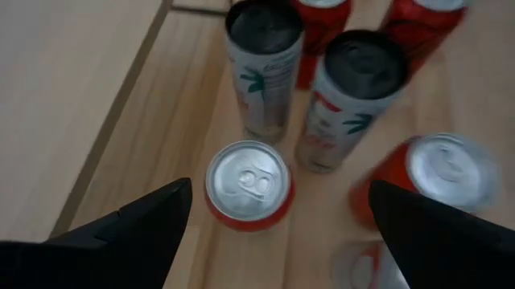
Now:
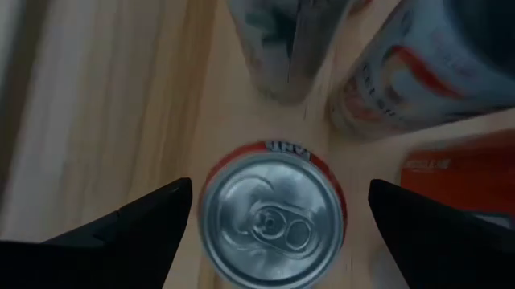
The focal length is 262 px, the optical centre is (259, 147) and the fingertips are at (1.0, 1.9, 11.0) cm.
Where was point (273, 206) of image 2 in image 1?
[251, 171]
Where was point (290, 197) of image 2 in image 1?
[258, 165]
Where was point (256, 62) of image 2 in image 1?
[245, 105]
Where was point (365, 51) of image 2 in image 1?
[310, 104]
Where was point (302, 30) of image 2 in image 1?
[269, 83]
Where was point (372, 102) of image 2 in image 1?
[315, 130]
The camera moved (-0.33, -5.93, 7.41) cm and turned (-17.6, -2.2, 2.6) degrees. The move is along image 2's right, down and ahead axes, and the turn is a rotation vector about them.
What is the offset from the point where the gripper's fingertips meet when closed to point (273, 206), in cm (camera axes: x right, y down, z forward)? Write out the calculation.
Same point in image 1: (251, 171)
Lens distortion: small
With the camera's turn undone = (251, 171) rotated by (17.6, 2.2, -2.6) degrees = (260, 90)
Parallax in y = 90 − 206 = -116 px
Pixels from centre = 90 − 147 = -57 px
Depth = (focal length × move down − pixels from centre × move ahead) ÷ parallax = (262 × (-5.93) − (-57) × 7.41) ÷ (-116) = (-1553.66 − (-422.37)) ÷ (-116) = -1131.29 ÷ (-116) = 9.8 cm
Right of the camera = (x − centre x) × depth ÷ focal length = (273 − 259) × 9.8 ÷ 262 = 0.5 cm
Down from the camera = (y − centre y) × depth ÷ focal length = (206 − 147) × 9.8 ÷ 262 = 2.2 cm
Offset = (right, down, depth) − fingertips = (0.5, 2.2, 9.8) − (1.0, 1.9, 11.0) = (-0.5, 0.3, -1.2) cm
Between the fingers? yes
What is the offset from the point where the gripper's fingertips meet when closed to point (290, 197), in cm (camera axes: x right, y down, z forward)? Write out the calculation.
Same point in image 1: (258, 165)
Lens distortion: small
With the camera's turn undone = (258, 165) rotated by (17.6, 2.2, -2.6) degrees = (267, 83)
Parallax in y = 83 − 197 = -114 px
Pixels from centre = 83 − 147 = -64 px
Depth = (focal length × move down − pixels from centre × move ahead) ÷ parallax = (262 × (-5.93) − (-64) × 7.41) ÷ (-114) = (-1553.66 − (-474.24)) ÷ (-114) = -1079.42 ÷ (-114) = 9.5 cm
Right of the camera = (x − centre x) × depth ÷ focal length = (290 − 259) × 9.5 ÷ 262 = 1.1 cm
Down from the camera = (y − centre y) × depth ÷ focal length = (197 − 147) × 9.5 ÷ 262 = 1.8 cm
Offset = (right, down, depth) − fingertips = (1.1, 1.8, 9.5) − (1.0, 1.9, 11.0) = (0.1, -0.1, -1.5) cm
Between the fingers? yes
